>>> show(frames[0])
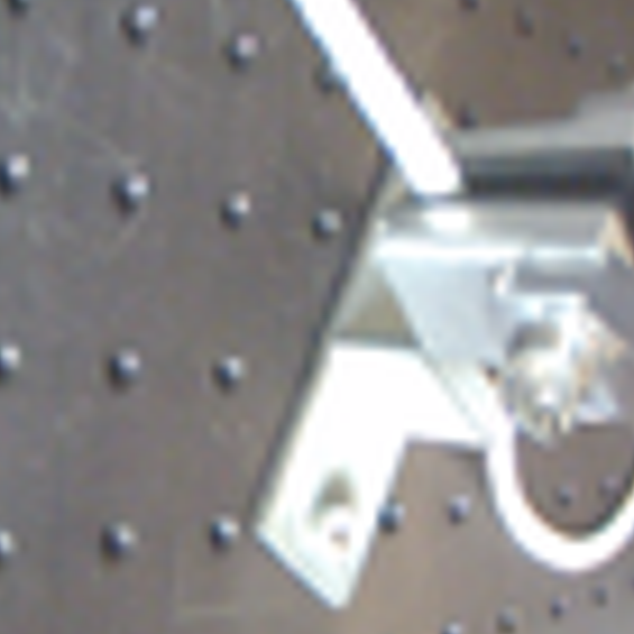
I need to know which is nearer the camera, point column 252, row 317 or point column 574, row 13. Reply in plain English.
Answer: Point column 252, row 317 and point column 574, row 13 differ in depth, and the closer of them is point column 252, row 317.
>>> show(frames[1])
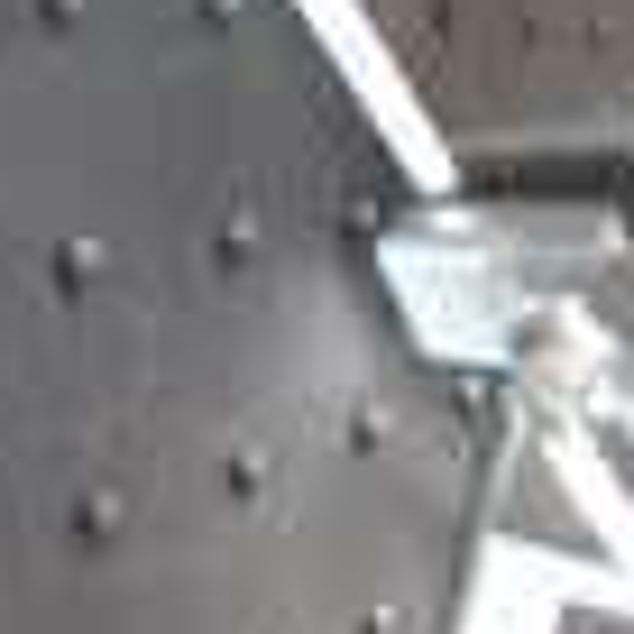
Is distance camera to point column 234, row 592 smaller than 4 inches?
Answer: Nope
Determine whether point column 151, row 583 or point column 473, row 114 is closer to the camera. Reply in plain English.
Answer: Between point column 151, row 583 and point column 473, row 114, the one that comes first in depth is point column 151, row 583.
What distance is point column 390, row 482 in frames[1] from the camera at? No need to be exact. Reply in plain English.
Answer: The depth of point column 390, row 482 in frames[1] is 6 inches.
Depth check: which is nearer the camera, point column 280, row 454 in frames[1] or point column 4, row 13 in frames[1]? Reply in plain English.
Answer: From the camera's viewpoint, the closer of point column 280, row 454 in frames[1] and point column 4, row 13 in frames[1] is point column 4, row 13 in frames[1].
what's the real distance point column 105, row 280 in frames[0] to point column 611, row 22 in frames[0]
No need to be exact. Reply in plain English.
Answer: Measured point to point, point column 105, row 280 in frames[0] and point column 611, row 22 in frames[0] are 7 inches apart.
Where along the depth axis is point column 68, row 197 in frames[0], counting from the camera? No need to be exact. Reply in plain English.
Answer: From where the picture was taken, point column 68, row 197 in frames[0] is about 7 inches away.
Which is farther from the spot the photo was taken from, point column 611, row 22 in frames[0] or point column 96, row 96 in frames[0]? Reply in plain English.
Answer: Looking at point column 611, row 22 in frames[0] and point column 96, row 96 in frames[0], the one further back is point column 611, row 22 in frames[0].
